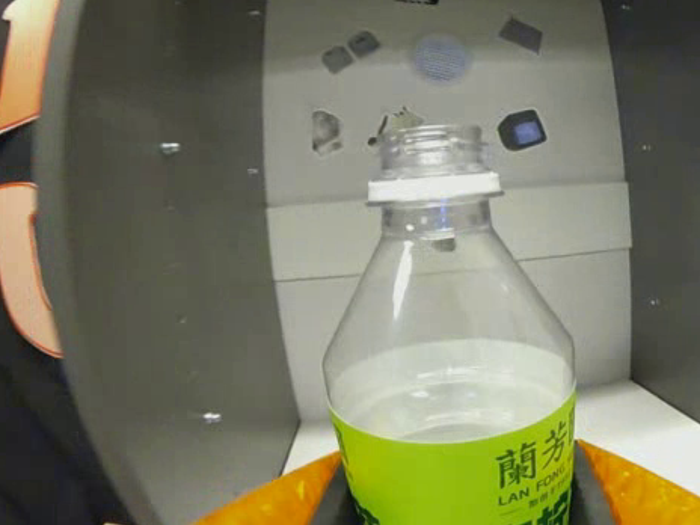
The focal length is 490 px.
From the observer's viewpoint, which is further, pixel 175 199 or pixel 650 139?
pixel 650 139

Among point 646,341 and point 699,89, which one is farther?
point 646,341

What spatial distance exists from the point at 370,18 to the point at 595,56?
251mm

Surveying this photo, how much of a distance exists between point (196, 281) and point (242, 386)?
10.1 cm

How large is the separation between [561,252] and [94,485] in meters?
0.918

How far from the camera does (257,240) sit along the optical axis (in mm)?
426

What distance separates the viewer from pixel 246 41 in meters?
0.390

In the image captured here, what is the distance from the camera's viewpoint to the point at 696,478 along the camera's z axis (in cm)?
23.8

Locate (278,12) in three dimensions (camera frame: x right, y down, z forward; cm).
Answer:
(-9.1, -29.6, 45.0)

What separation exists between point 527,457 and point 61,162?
181 millimetres

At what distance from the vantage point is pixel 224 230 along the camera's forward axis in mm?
336

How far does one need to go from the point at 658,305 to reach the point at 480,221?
0.382 metres

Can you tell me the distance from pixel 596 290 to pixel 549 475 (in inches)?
16.26

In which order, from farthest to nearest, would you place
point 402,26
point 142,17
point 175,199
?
point 402,26, point 175,199, point 142,17

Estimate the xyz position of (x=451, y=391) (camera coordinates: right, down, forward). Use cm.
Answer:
(2.0, 3.0, 9.4)

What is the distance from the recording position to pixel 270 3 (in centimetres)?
45.0

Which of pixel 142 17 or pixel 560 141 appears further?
pixel 560 141

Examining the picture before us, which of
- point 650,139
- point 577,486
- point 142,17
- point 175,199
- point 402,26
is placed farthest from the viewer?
point 402,26

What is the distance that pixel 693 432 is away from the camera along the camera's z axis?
0.304 m

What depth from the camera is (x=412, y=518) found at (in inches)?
3.84

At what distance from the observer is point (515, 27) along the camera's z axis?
434mm

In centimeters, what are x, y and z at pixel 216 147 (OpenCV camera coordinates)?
(-9.8, -9.0, 32.7)

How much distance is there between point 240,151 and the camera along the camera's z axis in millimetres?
385
